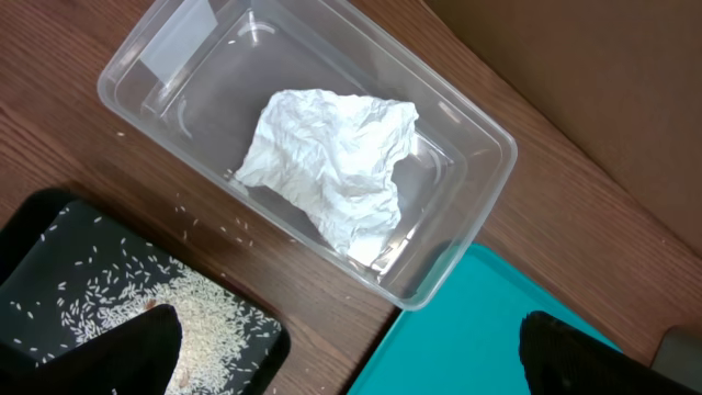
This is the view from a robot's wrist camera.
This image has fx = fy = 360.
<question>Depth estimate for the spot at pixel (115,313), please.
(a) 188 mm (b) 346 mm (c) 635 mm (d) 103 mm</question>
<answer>b</answer>
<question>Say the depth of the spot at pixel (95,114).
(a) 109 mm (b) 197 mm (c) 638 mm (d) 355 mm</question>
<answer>d</answer>
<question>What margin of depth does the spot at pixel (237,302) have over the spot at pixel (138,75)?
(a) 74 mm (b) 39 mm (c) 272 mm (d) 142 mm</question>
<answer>a</answer>
